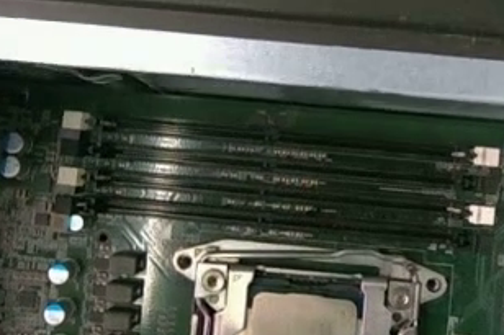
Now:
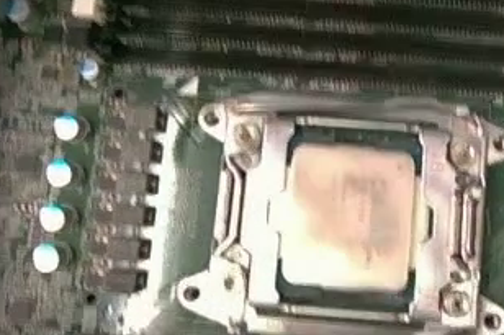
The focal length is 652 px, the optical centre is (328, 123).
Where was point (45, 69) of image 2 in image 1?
[37, 216]
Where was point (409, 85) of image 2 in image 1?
[355, 234]
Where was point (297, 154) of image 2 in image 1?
[256, 298]
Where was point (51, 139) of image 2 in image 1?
[46, 280]
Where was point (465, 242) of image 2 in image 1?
out of view
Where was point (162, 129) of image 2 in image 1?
[142, 270]
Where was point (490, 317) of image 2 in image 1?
out of view
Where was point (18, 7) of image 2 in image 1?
[11, 166]
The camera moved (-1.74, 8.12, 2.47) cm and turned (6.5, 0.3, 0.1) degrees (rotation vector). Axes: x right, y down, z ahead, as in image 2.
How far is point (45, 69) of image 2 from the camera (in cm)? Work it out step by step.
In image 1: (37, 216)
Lens distortion: small
Without the rotation = (37, 216) rotated by (-6.5, -0.3, -0.1) degrees = (26, 294)
Shift in y = 294 - 69 = 225 px
Pixels from centre = 294 - 123 = 171 px
Depth = (focal length * move down - pixels from centre * move ahead) / shift = (652 * 8.12 - 171 * 2.47) / 225 = (5294.24 - 422.37) / 225 = 4871.87 / 225 = 21.7 cm
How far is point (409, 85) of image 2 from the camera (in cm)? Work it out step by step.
In image 1: (355, 234)
Lens distortion: small
Without the rotation = (355, 234) rotated by (-6.5, -0.3, -0.1) degrees = (353, 312)
Shift in y = 312 - 85 = 227 px
Pixels from centre = 312 - 123 = 189 px
Depth = (focal length * move down - pixels from centre * move ahead) / shift = (652 * 8.12 - 189 * 2.47) / 227 = (5294.24 - 466.83) / 227 = 4827.41 / 227 = 21.3 cm
